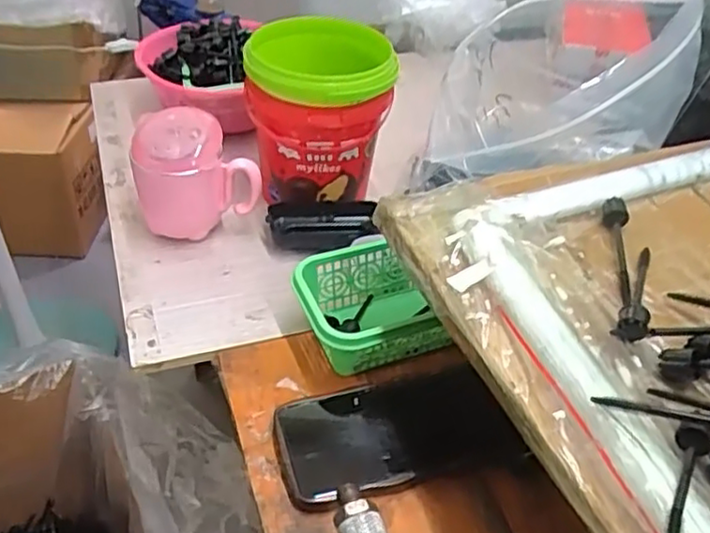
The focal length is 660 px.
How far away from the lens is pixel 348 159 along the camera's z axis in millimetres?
598

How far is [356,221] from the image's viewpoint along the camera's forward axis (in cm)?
62.3

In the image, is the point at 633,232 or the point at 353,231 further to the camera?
the point at 353,231

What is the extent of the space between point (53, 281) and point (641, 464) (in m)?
1.57

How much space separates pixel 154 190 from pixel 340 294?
183 millimetres

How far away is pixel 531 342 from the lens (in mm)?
339

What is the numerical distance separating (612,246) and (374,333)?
163 mm

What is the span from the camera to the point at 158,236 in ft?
1.98

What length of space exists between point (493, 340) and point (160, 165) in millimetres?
328

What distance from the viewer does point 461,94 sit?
62.0 cm

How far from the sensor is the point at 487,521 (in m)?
0.42

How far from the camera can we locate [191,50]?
71.2 centimetres

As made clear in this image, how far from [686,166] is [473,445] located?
0.794 ft

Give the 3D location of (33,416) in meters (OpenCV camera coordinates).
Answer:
(-0.393, 0.183, 0.788)

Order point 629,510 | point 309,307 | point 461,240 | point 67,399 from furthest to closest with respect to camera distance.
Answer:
1. point 67,399
2. point 309,307
3. point 461,240
4. point 629,510

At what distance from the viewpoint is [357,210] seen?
0.63 metres

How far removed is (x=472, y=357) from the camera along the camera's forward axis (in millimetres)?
356

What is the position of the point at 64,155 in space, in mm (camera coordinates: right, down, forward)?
(-672, -257, 1493)

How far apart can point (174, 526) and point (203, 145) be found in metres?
0.35

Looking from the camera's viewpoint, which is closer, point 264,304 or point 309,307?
point 309,307

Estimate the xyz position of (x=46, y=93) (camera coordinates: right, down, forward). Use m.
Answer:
(-0.738, -0.414, 1.543)

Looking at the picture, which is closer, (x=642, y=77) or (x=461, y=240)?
(x=461, y=240)

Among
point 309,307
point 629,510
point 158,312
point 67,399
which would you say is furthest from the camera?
point 67,399
